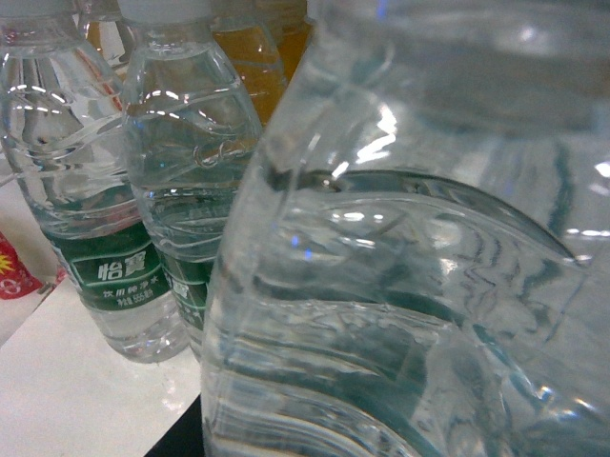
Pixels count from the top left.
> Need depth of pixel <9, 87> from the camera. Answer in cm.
15.3
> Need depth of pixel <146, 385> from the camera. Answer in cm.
24.8
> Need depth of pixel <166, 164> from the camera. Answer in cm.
15.1
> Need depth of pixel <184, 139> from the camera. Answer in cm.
14.7
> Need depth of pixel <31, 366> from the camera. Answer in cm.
26.1
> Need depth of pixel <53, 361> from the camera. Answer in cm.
26.3
